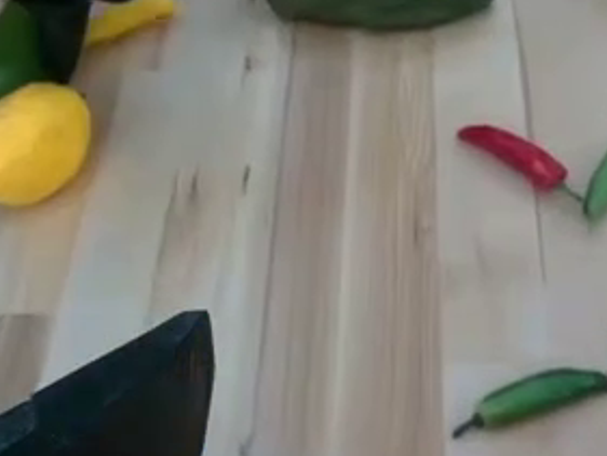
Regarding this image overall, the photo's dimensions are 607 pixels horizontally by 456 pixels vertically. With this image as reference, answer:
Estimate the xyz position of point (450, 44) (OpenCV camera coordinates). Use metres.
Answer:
(0.080, -0.099, 0.372)

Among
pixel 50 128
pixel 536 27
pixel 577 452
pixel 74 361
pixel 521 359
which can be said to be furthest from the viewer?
pixel 536 27

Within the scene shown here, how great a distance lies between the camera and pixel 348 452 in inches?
10.65

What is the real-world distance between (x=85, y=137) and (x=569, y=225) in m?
0.238

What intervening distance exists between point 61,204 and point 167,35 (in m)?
0.121

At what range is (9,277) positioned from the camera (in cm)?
34.5

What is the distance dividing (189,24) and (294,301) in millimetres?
197

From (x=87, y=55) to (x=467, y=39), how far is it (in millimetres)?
220

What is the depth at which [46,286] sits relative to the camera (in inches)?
13.31

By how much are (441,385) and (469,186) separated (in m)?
0.097

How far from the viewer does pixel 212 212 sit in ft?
1.124

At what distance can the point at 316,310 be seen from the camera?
305 millimetres

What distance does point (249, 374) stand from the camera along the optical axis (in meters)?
0.295

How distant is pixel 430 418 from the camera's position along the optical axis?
27.1 cm

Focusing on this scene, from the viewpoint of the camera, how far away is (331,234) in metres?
0.323

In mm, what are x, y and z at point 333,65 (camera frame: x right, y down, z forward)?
(17, -88, 379)

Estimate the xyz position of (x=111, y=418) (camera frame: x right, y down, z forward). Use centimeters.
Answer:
(-2.0, 2.0, 7.4)

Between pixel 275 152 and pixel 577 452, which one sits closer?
pixel 577 452

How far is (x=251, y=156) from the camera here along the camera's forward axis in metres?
0.356

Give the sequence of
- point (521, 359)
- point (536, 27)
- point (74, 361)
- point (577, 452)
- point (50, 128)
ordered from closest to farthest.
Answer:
point (577, 452) < point (521, 359) < point (74, 361) < point (50, 128) < point (536, 27)

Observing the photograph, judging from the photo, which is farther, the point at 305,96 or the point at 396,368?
the point at 305,96

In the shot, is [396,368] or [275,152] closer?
[396,368]

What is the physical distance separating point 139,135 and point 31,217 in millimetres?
68
